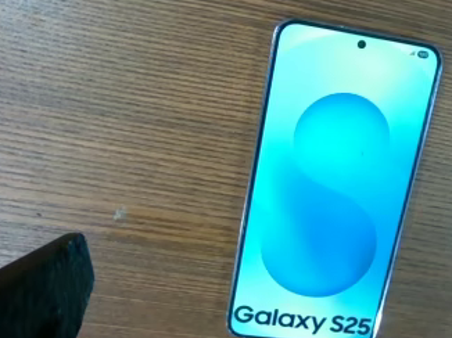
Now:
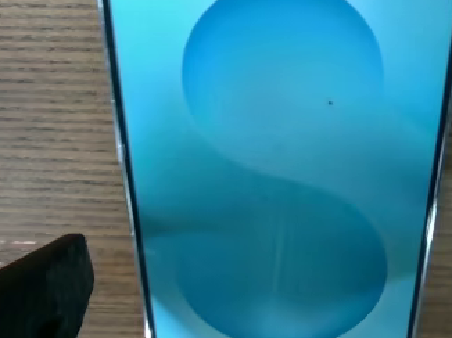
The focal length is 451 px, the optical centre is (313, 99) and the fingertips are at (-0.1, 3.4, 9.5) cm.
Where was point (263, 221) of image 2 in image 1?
[318, 214]
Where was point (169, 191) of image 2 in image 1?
[274, 192]
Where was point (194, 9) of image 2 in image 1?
[309, 100]
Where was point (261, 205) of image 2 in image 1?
[319, 204]
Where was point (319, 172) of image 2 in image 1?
[351, 189]
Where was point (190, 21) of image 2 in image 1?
[305, 105]
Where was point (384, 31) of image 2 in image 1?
[392, 123]
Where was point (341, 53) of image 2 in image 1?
[371, 130]
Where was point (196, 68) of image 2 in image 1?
[302, 128]
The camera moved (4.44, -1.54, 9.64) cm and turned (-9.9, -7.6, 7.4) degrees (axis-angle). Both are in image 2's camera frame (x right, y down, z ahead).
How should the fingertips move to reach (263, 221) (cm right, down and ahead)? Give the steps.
Match in image 1: (318, 214)
Lens distortion: small
Without the rotation = (318, 214) rotated by (9.9, 7.6, -7.4) degrees = (387, 129)
Parallax in x = 387 - 263 = 124 px
Pixels from centre = 387 - 313 = 74 px
Depth = (focal length × move right - pixels from centre × move ahead) / parallax = (451 × 4.44 - 74 × 9.64) / 124 = (2002.44 - 713.36) / 124 = 1289.08 / 124 = 10.4 cm
Right of the camera = (x - centre x) × depth / focal length = (263 - 313) × 10.4 / 451 = -1.2 cm
Down from the camera = (y - centre y) × depth / focal length = (221 - 99) × 10.4 / 451 = 2.8 cm
Offset = (right, down, depth) - fingertips = (-1.2, 2.8, 10.4) - (-0.1, 3.4, 9.5) = (-1.1, -0.6, 0.9) cm
Between the fingers? maybe
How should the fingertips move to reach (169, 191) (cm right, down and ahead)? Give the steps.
Match in image 1: (274, 192)
Lens distortion: small
Without the rotation = (274, 192) rotated by (9.9, 7.6, -7.4) degrees = (341, 113)
Parallax in x = 341 - 169 = 172 px
Pixels from centre = 341 - 313 = 28 px
Depth = (focal length × move right - pixels from centre × move ahead) / parallax = (451 × 4.44 - 28 × 9.64) / 172 = (2002.44 - 269.92) / 172 = 1732.52 / 172 = 10.1 cm
Right of the camera = (x - centre x) × depth / focal length = (169 - 313) × 10.1 / 451 = -3.2 cm
Down from the camera = (y - centre y) × depth / focal length = (191 - 99) × 10.1 / 451 = 2.1 cm
Offset = (right, down, depth) - fingertips = (-3.2, 2.1, 10.1) - (-0.1, 3.4, 9.5) = (-3.1, -1.3, 0.6) cm
Between the fingers? maybe
